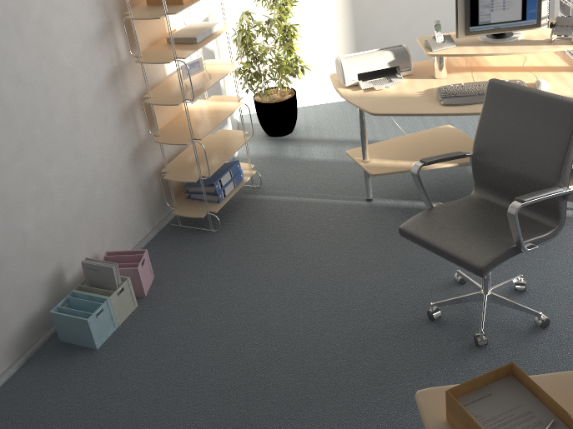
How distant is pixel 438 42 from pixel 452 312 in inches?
64.0

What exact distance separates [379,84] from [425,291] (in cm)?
129

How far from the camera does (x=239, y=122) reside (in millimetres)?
6042

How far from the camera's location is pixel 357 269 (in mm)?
4069

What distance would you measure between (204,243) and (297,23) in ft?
7.30

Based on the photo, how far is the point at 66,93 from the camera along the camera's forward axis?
3820 millimetres

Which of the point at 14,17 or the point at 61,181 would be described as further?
the point at 61,181

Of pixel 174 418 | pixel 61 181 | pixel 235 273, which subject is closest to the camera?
pixel 174 418

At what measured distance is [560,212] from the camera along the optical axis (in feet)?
10.7

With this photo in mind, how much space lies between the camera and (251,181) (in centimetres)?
512

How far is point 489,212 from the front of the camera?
3466 millimetres

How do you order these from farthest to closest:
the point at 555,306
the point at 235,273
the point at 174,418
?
the point at 235,273 > the point at 555,306 > the point at 174,418

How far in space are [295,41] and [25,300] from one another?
10.3 ft

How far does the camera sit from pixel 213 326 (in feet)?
12.5

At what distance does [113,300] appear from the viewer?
3.84 meters

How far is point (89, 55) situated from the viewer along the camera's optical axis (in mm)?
3950

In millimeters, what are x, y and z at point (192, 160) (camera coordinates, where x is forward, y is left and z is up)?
(4638, 594, 342)

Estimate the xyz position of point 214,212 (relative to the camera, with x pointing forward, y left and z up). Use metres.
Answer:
(4.54, 0.44, 0.02)

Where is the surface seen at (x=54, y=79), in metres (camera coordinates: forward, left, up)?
(3.73, 1.18, 0.69)

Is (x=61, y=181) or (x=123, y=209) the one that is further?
(x=123, y=209)

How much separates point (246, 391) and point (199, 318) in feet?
2.05

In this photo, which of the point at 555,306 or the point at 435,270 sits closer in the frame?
the point at 555,306

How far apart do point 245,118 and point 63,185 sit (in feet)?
8.00
